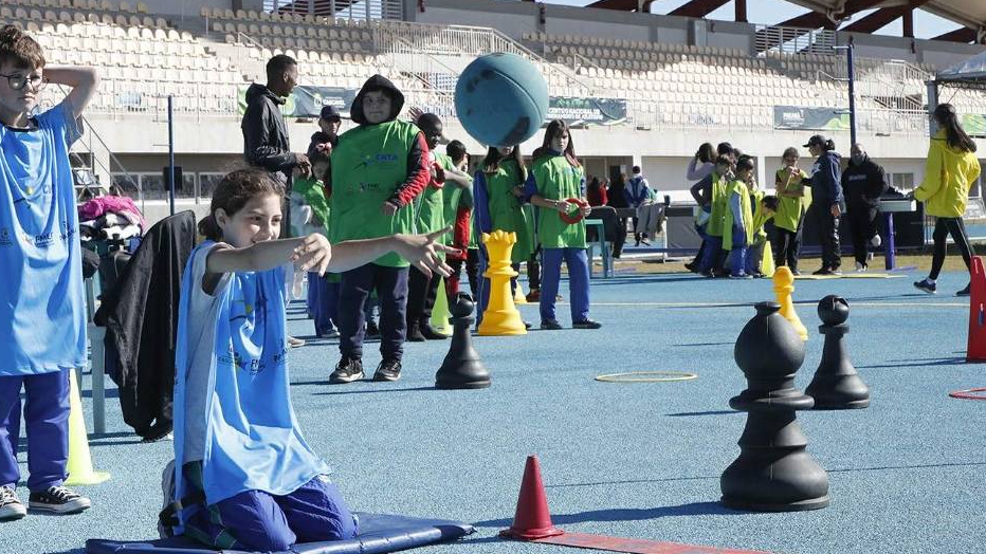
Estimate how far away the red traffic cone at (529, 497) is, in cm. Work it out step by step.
Edge pixels: (531, 454), (531, 541)
Physical size: about 26.1 cm
Size in pixels = 541 - 454 = 87 px
Focal length: about 1510 px
Distance from the camera = focal length * physical size / size in pixels = 1510 * 26.1 / 87 = 453.0 cm
